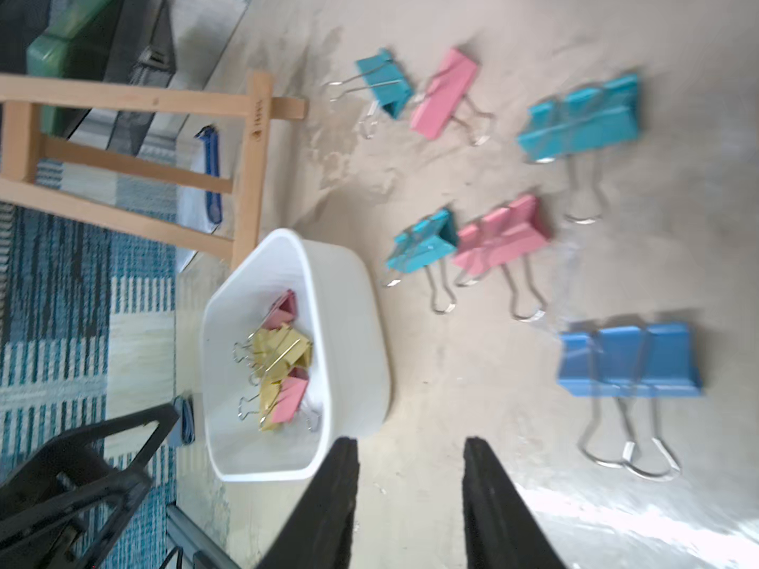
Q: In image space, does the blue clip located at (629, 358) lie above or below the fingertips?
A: Above
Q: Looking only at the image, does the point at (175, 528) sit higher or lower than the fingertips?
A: Lower
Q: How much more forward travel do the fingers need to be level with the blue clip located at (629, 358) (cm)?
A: 5.7 centimetres
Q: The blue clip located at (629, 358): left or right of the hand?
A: Right
